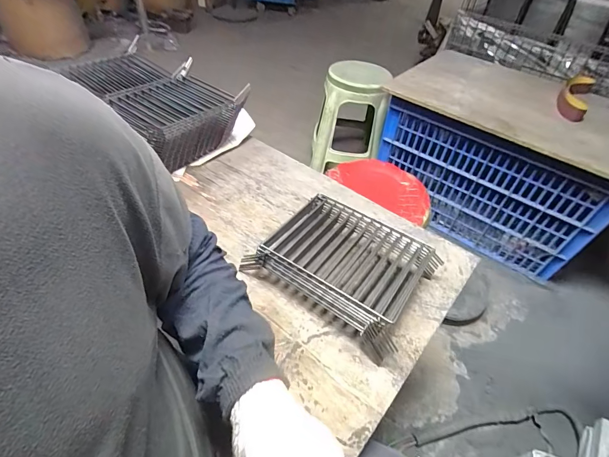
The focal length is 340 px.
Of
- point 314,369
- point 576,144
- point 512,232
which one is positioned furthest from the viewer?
point 512,232

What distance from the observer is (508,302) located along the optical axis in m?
1.257

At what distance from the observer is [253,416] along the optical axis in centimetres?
31.2

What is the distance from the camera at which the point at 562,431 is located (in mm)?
938

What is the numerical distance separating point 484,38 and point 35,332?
98.42 inches

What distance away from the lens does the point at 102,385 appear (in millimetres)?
222

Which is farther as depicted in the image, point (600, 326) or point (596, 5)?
point (596, 5)

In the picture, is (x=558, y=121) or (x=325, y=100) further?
(x=325, y=100)

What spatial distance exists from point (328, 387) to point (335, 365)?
34 mm

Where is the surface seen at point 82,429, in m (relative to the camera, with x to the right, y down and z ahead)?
(-0.136, 0.123, 0.211)

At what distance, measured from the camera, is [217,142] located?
870 millimetres

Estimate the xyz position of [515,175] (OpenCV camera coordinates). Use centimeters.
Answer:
(73.3, -18.4, 119.7)

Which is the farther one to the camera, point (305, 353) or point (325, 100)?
point (325, 100)

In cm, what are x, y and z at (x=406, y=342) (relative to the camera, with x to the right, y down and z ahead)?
(16.4, 18.5, 55.6)

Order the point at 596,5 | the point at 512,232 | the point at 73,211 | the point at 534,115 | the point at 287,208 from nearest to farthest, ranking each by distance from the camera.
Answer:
the point at 73,211 < the point at 287,208 < the point at 534,115 < the point at 512,232 < the point at 596,5

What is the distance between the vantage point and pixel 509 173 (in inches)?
47.53

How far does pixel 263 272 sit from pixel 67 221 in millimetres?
436

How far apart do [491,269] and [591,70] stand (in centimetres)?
127.5

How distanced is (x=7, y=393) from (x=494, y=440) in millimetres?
1106

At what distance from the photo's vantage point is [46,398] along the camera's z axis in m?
0.195

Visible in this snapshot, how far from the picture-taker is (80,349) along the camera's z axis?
0.212m

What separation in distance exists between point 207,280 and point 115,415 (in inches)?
7.20

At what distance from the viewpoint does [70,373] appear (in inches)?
8.12
